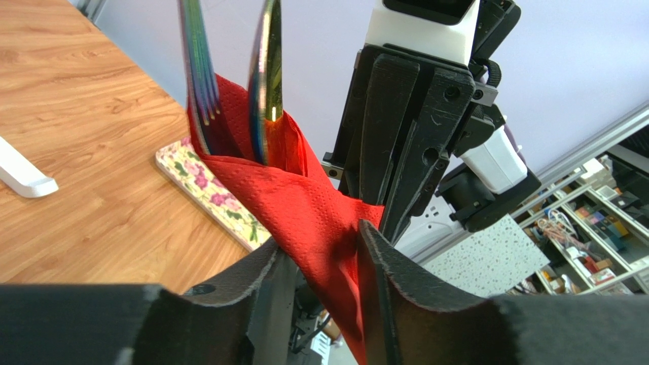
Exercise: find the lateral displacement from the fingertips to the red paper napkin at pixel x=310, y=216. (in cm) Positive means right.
-0.6
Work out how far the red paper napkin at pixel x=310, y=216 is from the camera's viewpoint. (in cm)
12.2
